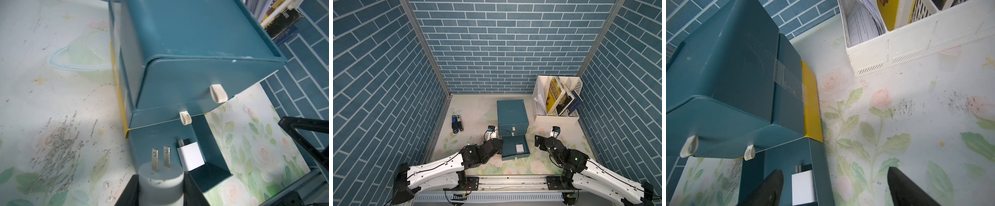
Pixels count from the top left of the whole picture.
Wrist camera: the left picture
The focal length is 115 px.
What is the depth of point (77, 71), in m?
0.29
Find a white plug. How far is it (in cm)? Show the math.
Position in the image: (190, 157)
Endpoints: (179, 157), (200, 150)
Size in the image = √((200 - 179)² + (157 - 150)²) = 22 px
Physical size ≈ 5.2 cm
Depth = focal length · physical size / size in the image = 115 · 5.2 / 22 = 27.2 cm
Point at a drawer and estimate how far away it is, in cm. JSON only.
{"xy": [195, 35], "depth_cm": 9.9}
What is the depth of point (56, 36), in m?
0.30
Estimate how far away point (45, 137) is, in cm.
22.0
